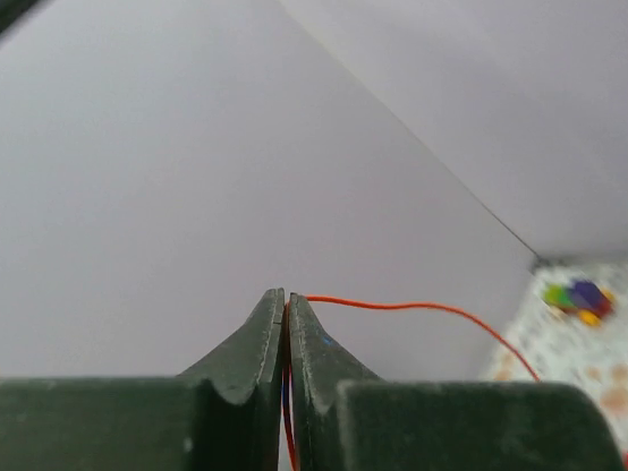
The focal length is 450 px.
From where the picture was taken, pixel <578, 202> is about 31 inches away.
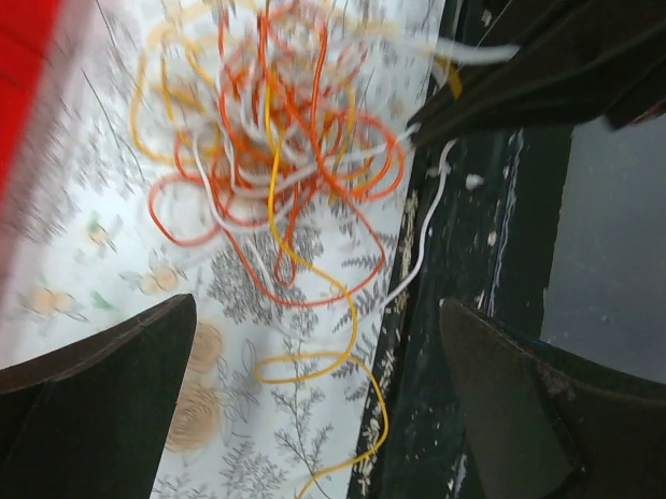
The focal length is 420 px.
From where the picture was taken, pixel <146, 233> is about 9 inches away.
